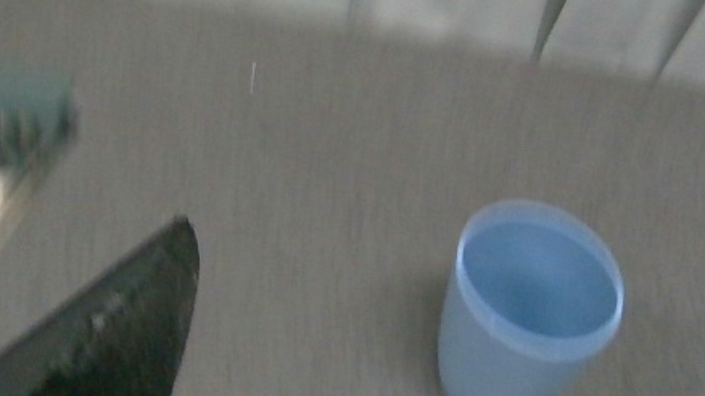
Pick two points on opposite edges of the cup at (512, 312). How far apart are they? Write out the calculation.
True size ≈ 7.5 cm
Edges: (447, 298), (613, 335)
Size in the image = √((613 - 447)² + (335 - 298)²) = 170 px
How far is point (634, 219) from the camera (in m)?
0.490
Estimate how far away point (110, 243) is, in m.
0.391
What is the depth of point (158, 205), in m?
0.420
